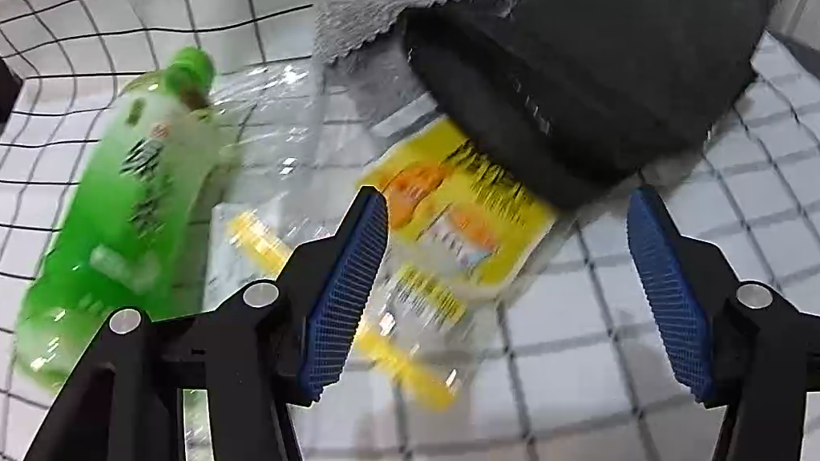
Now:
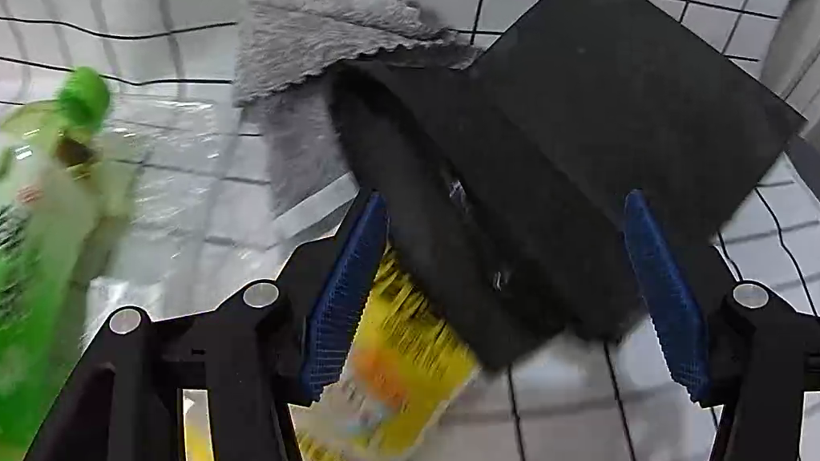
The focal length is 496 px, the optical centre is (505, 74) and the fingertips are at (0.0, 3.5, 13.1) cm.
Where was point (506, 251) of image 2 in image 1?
[561, 137]
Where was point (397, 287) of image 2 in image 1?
[477, 164]
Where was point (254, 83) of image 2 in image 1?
[334, 46]
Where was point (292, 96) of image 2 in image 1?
[366, 54]
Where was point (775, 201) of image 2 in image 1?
[785, 88]
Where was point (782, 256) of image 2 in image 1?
[800, 130]
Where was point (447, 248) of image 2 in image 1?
[514, 133]
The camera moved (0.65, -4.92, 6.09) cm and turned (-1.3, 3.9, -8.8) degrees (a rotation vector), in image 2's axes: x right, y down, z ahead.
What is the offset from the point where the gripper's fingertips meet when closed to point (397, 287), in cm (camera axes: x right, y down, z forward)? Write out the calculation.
In image 1: (477, 164)
Lens distortion: too large to triangulate
Depth by eye: about 17.7 cm
Right of the camera: about -4.2 cm
Down from the camera: about 8.3 cm
Offset = (right, down, depth) - fingertips = (-4.2, 8.3, 17.7) - (0.0, 3.5, 13.1) = (-4.2, 4.8, 4.6) cm
Between the fingers? no
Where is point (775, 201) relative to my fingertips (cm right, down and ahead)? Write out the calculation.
In image 1: (785, 88)
Lens distortion: too large to triangulate
Depth by eye: about 29.1 cm
Right of the camera: about 18.2 cm
Down from the camera: about 8.6 cm
Offset = (right, down, depth) - fingertips = (18.2, 8.6, 29.1) - (0.0, 3.5, 13.1) = (18.2, 5.1, 16.0) cm
Between the fingers? no
